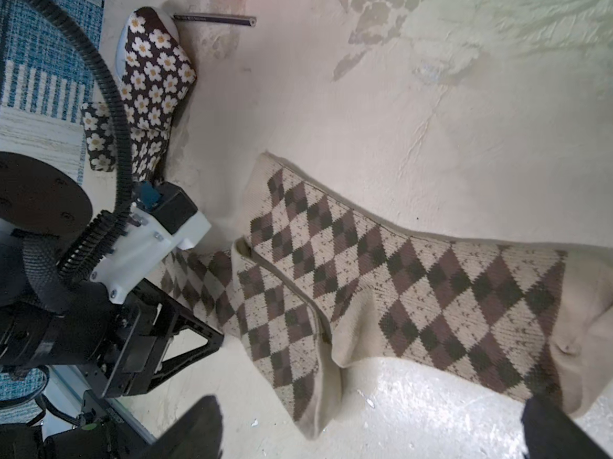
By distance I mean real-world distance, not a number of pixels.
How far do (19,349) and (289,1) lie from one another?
0.325 meters

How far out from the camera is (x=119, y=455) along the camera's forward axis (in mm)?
501

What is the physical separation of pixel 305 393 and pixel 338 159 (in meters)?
0.173

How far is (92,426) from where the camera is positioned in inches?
20.08

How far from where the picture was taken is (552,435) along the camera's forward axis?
73mm

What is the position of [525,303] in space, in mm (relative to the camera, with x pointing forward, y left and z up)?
(176, -120, -38)

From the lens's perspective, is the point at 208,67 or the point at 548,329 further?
the point at 208,67

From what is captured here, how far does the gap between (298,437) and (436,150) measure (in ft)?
0.771

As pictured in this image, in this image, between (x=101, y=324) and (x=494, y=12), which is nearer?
(x=494, y=12)

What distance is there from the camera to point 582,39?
16.3 centimetres

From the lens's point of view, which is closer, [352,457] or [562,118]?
[562,118]

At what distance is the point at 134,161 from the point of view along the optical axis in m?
0.508

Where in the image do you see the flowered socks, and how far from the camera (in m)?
(152, 71), 0.449 m

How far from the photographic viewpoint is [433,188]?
0.221m

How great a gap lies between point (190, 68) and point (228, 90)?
7.4 cm

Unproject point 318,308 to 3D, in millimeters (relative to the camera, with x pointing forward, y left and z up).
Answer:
(285, -12, -58)

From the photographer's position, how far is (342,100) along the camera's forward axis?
0.921 feet

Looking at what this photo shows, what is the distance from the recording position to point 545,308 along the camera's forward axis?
6.68 inches
